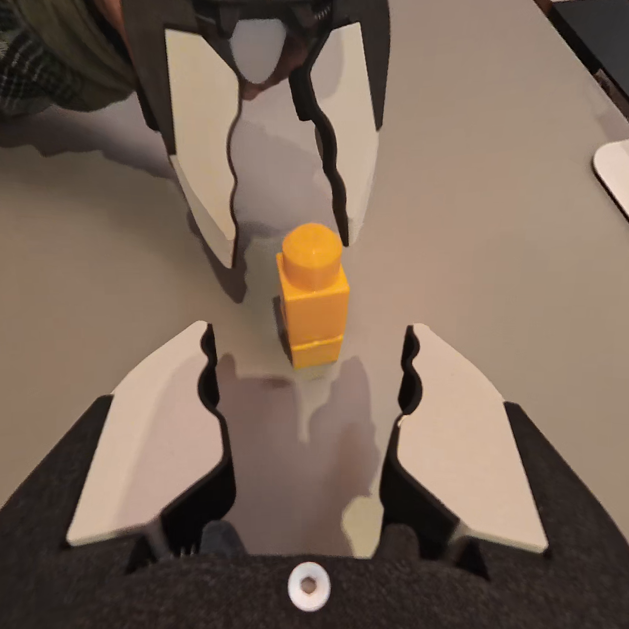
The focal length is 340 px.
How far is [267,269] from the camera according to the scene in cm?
26.8

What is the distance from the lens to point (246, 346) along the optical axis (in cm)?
23.8

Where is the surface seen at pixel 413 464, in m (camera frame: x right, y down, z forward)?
(0.021, 0.032, 0.069)

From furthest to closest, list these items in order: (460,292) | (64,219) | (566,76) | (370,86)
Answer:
(566,76) → (64,219) → (460,292) → (370,86)

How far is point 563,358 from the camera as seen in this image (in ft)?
0.784

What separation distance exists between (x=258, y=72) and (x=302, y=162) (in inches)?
5.63

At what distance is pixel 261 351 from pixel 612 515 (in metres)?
0.237

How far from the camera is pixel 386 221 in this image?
0.291 metres

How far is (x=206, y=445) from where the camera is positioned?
0.072 meters

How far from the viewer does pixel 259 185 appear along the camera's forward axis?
0.306 meters

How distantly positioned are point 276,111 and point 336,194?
21.4 centimetres

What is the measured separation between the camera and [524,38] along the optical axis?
409mm

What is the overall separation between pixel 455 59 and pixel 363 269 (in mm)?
280

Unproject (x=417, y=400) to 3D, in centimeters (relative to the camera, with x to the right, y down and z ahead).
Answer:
(2.7, 2.3, 8.9)

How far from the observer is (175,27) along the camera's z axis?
0.138 metres

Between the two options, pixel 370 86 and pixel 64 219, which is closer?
pixel 370 86

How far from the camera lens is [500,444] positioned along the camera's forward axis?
0.244 ft

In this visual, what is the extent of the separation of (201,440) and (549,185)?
0.356 m

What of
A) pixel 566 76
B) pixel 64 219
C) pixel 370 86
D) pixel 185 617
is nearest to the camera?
pixel 185 617

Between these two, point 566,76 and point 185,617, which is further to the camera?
point 566,76

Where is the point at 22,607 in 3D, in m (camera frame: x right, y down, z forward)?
(-0.042, 0.043, 0.045)

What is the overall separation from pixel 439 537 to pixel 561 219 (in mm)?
317

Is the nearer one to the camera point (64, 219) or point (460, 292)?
point (460, 292)
